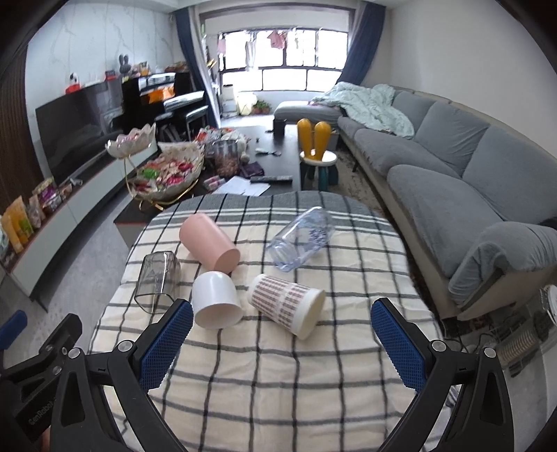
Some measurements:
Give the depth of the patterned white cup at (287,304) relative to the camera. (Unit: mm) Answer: Looks like 252 millimeters.
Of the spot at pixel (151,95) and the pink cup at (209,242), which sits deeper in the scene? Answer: The spot at pixel (151,95) is the more distant one.
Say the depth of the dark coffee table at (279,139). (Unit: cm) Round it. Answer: Looks like 122 centimeters.
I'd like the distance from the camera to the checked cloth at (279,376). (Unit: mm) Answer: Somewhere near 235 millimeters.
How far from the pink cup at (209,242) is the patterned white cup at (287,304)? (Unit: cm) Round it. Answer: Straight line: 17 centimeters.
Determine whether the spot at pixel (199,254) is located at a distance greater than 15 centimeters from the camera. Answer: yes
